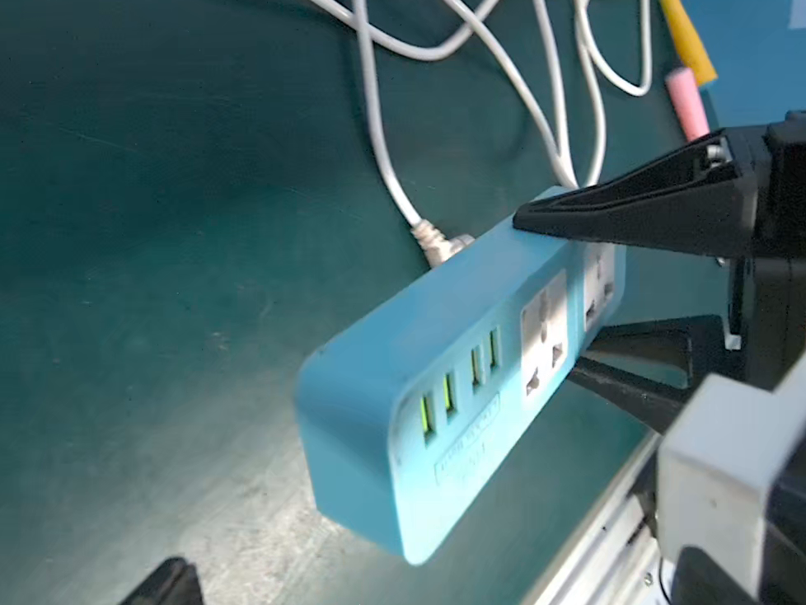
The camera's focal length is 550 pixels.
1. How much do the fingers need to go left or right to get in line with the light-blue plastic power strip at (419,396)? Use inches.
0.1 left
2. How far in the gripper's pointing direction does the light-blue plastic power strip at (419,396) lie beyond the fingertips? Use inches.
1.5
